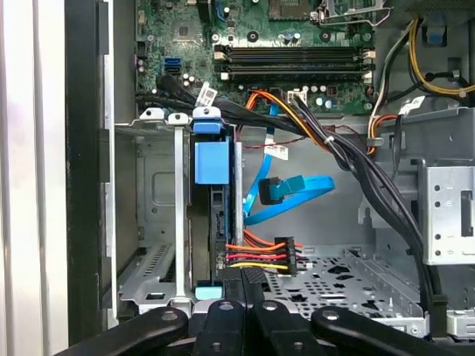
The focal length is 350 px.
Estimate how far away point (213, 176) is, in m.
0.216
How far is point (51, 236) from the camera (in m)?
0.376
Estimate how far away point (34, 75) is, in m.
0.377
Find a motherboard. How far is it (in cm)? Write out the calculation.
Pixel: (232, 17)
Opposite edges: (137, 25), (372, 25)
Span in pixels = 372 - 137 = 235 px
Actual span ≈ 24.1 cm
Distance = focal length × actual span / span in pixels = 350 × 24.1 / 235 = 35.9 cm
